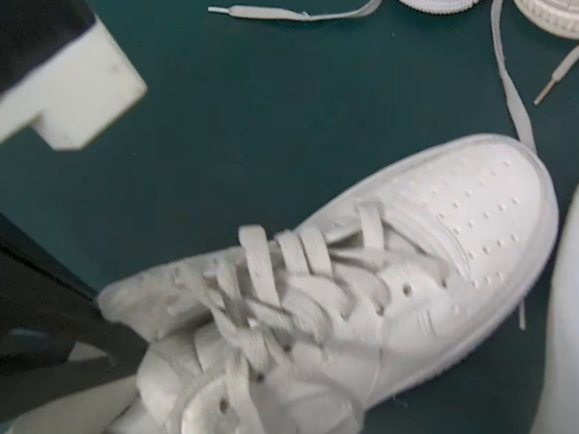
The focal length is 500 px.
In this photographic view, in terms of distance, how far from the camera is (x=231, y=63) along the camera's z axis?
0.365m

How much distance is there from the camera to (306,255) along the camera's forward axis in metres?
0.186

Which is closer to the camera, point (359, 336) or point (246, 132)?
point (359, 336)

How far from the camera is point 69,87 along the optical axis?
0.434 feet

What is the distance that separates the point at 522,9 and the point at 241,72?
0.185m

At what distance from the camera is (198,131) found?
34.6 cm

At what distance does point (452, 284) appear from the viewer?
0.643ft

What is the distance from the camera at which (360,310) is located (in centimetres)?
18.2

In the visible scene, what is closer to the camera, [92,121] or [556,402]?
[92,121]

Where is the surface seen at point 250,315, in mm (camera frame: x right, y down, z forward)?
(-13, 32, 173)

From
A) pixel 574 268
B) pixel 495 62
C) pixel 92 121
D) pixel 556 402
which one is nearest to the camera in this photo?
pixel 92 121

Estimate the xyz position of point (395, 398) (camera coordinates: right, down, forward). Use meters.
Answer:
(0.054, 0.086, 0.245)

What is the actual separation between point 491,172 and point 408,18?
0.560 ft

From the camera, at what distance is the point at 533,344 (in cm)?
24.2

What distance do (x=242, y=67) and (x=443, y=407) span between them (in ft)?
0.813

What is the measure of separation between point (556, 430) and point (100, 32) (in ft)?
0.735

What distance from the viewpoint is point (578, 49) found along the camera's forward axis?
0.986ft

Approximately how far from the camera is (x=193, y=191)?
32.5cm

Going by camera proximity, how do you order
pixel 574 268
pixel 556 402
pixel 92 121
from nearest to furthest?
pixel 92 121 → pixel 556 402 → pixel 574 268

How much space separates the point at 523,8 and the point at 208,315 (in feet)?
0.871

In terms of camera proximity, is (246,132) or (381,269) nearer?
(381,269)

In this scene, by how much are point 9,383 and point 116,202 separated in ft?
0.610

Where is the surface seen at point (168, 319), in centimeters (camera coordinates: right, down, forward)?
(-4.1, 3.4, 17.3)
